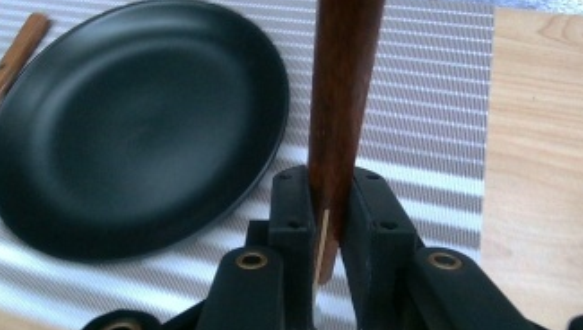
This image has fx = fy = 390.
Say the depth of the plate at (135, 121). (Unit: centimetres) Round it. The depth is 29 cm.
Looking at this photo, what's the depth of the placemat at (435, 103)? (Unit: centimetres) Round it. 27 cm, roughly.
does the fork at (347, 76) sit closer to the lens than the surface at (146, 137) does yes
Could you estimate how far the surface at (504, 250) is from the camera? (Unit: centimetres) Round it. Estimated at 22 cm.
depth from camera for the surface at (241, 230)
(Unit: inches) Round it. 10 in, roughly.
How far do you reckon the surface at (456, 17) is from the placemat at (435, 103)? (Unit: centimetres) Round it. That's roughly 8 cm.
